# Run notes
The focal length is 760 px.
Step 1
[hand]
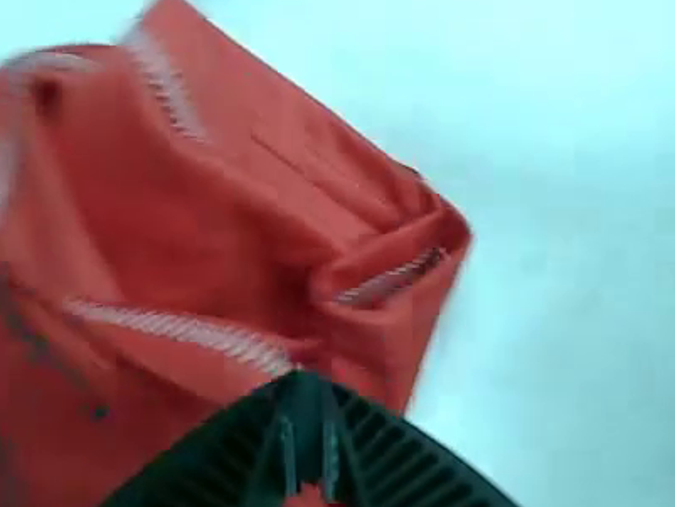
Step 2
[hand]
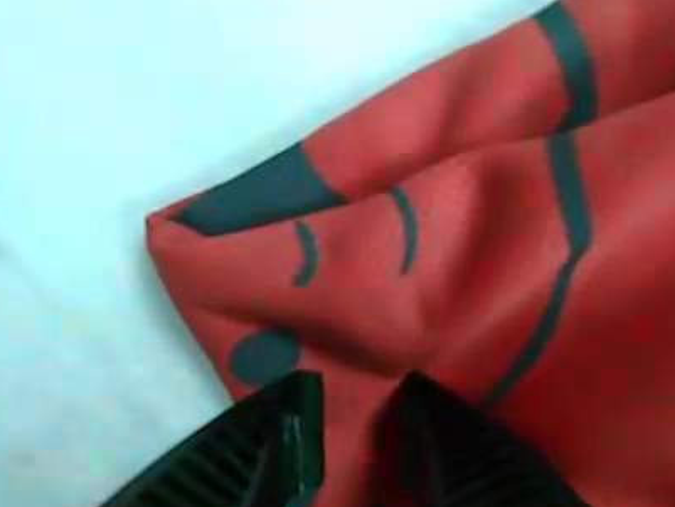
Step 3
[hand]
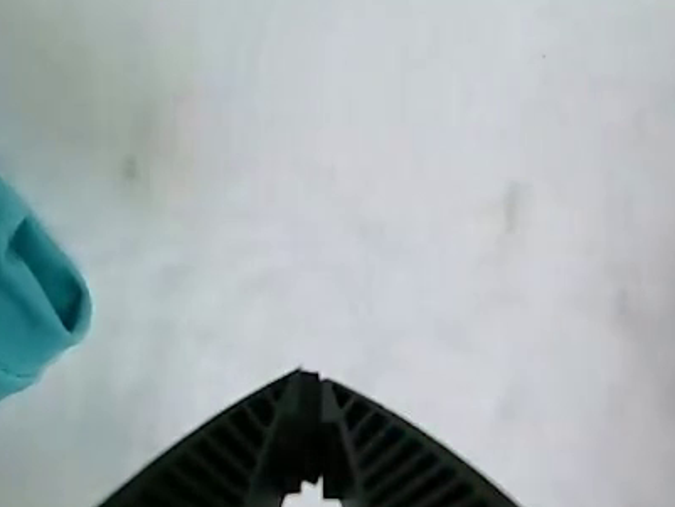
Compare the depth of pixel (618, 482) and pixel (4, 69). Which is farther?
pixel (618, 482)
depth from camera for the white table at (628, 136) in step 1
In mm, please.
198
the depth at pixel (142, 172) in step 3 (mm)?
165
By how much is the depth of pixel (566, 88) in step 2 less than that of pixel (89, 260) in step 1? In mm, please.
70
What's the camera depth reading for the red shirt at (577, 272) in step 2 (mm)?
113
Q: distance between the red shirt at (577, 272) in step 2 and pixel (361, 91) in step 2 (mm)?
42
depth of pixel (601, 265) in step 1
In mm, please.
208
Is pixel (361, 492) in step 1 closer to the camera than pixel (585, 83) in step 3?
yep
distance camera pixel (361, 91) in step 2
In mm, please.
115
